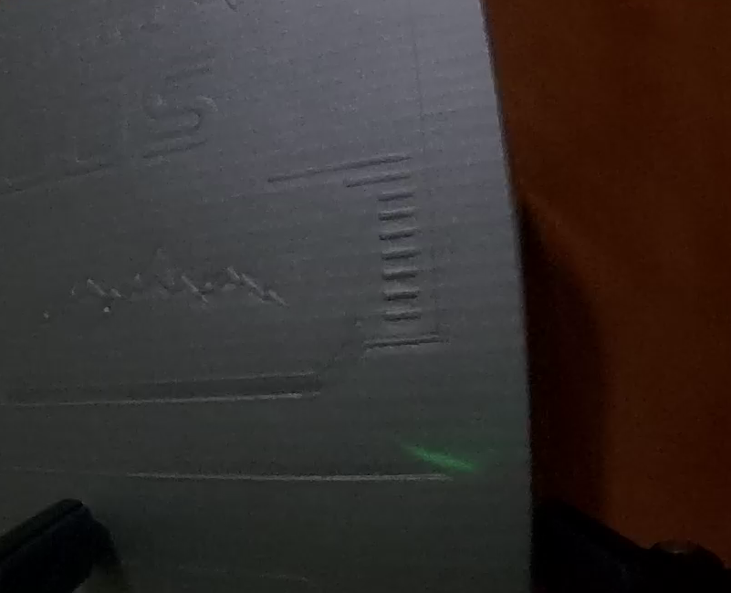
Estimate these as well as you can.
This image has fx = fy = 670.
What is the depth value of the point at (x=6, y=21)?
about 12.5 centimetres

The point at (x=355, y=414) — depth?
about 10.5 centimetres

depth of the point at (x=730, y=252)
about 18.9 centimetres

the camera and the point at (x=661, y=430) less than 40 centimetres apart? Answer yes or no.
yes

